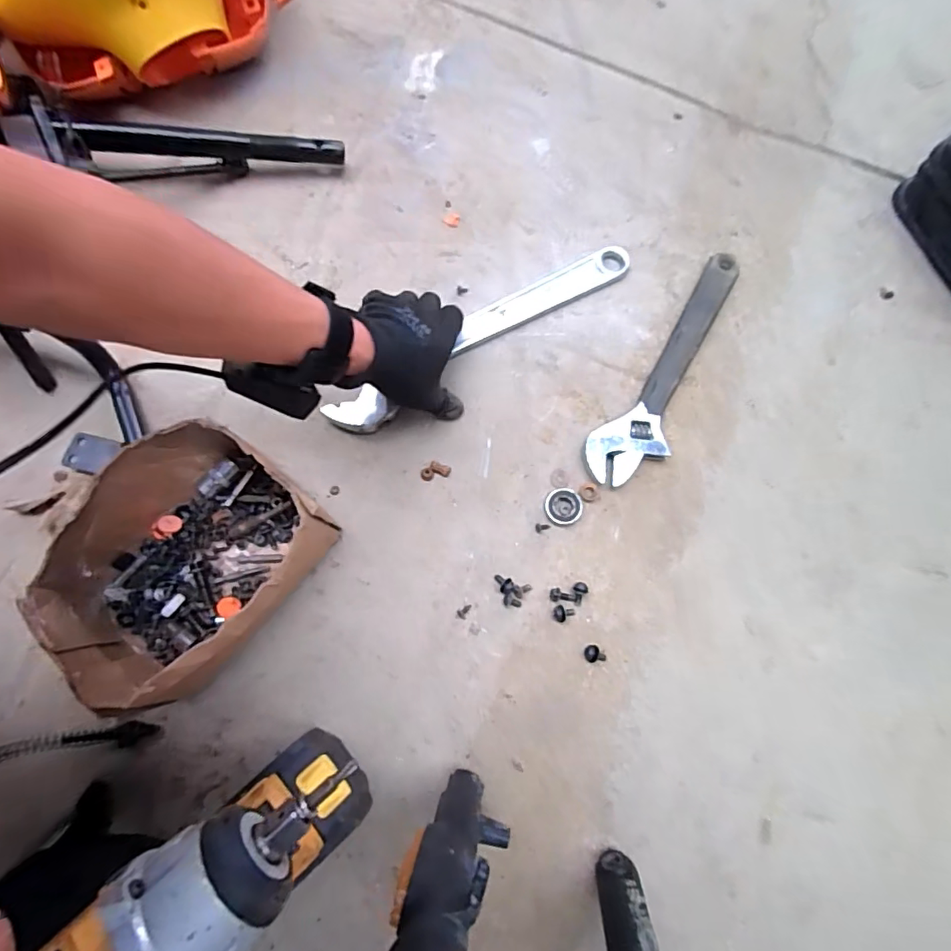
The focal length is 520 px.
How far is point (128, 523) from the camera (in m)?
0.387
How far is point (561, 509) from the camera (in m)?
0.494
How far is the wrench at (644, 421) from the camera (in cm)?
53.2
